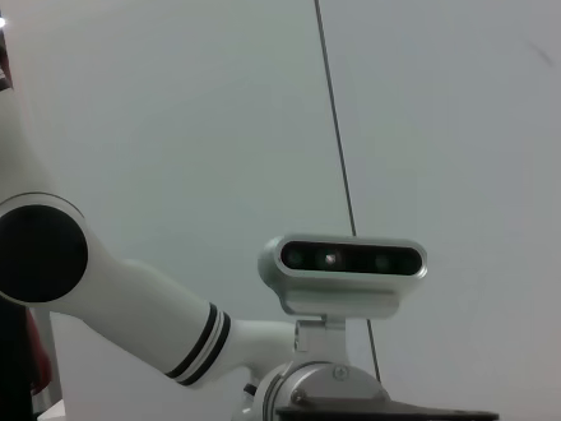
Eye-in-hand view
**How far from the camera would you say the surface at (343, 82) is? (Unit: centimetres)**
Roughly 88.8 centimetres

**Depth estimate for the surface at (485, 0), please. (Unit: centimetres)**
Roughly 86.4 centimetres

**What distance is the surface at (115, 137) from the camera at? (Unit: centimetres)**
Roughly 92.7 centimetres

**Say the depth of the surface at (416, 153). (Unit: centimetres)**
Roughly 88.0 centimetres

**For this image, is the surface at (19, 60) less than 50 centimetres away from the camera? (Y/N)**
N

